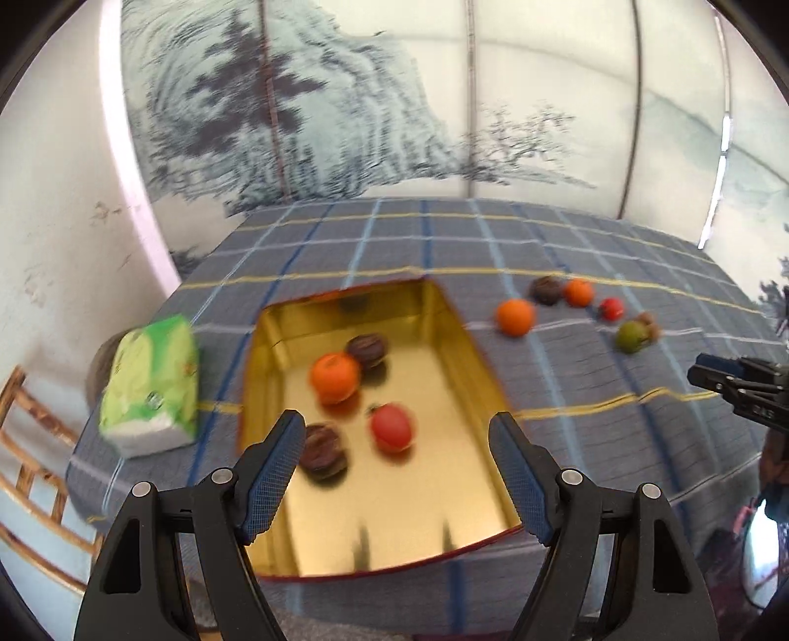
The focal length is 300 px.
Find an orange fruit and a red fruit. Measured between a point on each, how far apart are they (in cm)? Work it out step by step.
Orange fruit: pixel (516, 317), depth ≈ 28.2 cm
Red fruit: pixel (390, 421), depth ≈ 20.2 cm
Difference in the image plane ≈ 14.5 cm
Depth difference = 28.2 - 20.2 = 8.0 cm
Total distance = sqrt(difference in the image plane^2 + depth difference^2) = sqrt(14.5^2 + 8.0^2) = 16.6 cm
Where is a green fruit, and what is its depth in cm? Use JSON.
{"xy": [634, 335], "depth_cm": 25.3}
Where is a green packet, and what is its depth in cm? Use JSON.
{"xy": [149, 406], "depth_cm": 19.1}
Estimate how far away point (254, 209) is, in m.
0.740
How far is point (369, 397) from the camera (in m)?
0.253
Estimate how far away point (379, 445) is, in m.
0.203
